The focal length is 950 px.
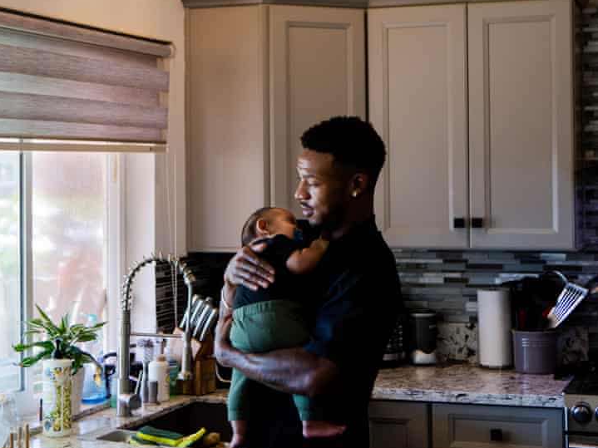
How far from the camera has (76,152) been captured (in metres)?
3.23

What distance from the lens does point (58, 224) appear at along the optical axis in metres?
3.16

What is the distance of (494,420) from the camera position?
3149 mm

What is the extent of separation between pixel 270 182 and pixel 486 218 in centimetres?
81

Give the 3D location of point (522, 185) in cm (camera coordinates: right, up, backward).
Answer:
(81, 14, -342)

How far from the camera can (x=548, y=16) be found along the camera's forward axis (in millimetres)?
3416

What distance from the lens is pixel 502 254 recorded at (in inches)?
149

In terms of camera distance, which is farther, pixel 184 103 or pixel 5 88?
pixel 184 103

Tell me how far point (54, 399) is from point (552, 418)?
157 centimetres

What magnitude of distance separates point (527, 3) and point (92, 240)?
5.80 feet

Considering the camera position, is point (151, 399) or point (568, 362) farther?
point (568, 362)

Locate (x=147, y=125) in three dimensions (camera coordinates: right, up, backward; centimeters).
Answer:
(-52, 34, -331)

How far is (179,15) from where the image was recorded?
3.60 metres

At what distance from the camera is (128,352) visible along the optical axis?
120 inches

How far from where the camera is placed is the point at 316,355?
1.70m

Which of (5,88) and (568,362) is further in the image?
(568,362)

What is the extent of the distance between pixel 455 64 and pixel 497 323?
0.99 m

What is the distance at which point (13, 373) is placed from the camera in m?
2.96

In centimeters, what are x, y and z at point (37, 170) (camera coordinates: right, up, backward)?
(-84, 17, -307)

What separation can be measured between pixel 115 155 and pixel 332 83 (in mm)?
844

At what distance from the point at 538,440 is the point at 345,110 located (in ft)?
4.50
